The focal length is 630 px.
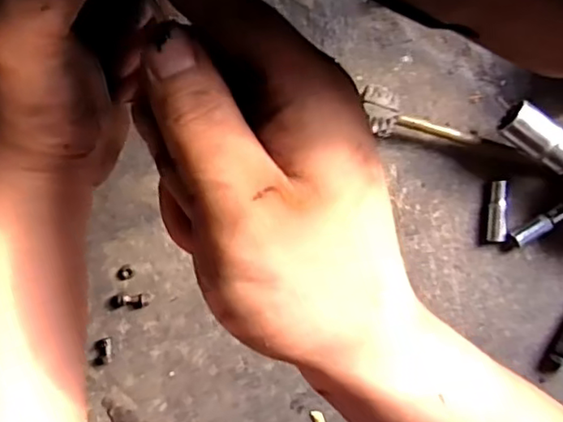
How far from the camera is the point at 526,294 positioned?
694 mm

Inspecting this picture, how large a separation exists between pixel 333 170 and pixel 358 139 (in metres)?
0.016

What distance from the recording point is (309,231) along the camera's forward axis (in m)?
0.185

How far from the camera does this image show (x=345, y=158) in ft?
0.634

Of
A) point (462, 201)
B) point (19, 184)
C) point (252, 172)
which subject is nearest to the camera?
point (252, 172)

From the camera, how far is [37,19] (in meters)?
0.216

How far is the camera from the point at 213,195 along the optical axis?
7.21 inches

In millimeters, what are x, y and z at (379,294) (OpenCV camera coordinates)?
(32, 27, 205)

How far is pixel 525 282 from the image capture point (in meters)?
0.692

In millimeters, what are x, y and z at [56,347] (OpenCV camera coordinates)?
(-97, 59, 269)

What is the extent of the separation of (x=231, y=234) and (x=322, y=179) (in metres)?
0.032

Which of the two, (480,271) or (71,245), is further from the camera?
(480,271)

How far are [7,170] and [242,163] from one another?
4.72 inches

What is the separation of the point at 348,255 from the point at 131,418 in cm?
58.2

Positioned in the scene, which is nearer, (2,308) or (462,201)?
(2,308)

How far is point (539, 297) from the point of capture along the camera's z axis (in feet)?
2.284

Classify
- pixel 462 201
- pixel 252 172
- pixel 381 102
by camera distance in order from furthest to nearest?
pixel 462 201
pixel 381 102
pixel 252 172

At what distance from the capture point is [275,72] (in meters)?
0.197

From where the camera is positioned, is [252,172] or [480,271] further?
[480,271]

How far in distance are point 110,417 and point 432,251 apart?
0.397 m

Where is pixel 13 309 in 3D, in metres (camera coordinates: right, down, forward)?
(-0.110, 0.040, 0.256)

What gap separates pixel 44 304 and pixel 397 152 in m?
0.461

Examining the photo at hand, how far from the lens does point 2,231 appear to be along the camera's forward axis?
0.836 feet
